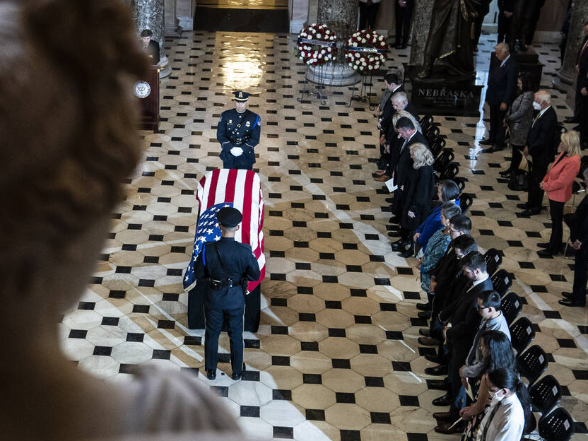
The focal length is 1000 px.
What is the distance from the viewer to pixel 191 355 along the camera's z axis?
9.24m

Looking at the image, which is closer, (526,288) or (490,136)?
(526,288)

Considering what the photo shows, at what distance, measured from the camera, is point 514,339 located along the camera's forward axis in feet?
28.1

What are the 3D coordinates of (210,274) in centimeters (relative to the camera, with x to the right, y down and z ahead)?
(-70, 45, 836)

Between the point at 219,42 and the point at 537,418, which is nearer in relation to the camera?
the point at 537,418

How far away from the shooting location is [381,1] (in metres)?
20.4

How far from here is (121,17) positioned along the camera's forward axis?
112 cm

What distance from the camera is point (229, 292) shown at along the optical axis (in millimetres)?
8355

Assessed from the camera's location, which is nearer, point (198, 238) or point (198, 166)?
point (198, 238)

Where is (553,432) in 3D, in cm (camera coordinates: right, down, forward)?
(181, 150, 740)

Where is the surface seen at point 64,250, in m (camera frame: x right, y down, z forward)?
(-0.26, 0.03, 1.13)

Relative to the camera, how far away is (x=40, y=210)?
106 centimetres

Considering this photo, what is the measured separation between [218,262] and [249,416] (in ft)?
4.39

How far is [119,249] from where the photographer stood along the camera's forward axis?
1118 centimetres

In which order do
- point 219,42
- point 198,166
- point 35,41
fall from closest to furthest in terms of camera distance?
point 35,41
point 198,166
point 219,42

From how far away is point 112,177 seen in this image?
1143 millimetres

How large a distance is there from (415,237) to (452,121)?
5247 mm

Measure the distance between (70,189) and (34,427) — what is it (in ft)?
1.01

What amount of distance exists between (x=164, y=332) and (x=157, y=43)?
7587mm

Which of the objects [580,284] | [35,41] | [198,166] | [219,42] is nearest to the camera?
[35,41]

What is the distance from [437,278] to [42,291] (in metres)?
8.20

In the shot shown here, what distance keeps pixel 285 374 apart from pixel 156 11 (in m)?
10.4

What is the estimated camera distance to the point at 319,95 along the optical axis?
55.2 ft
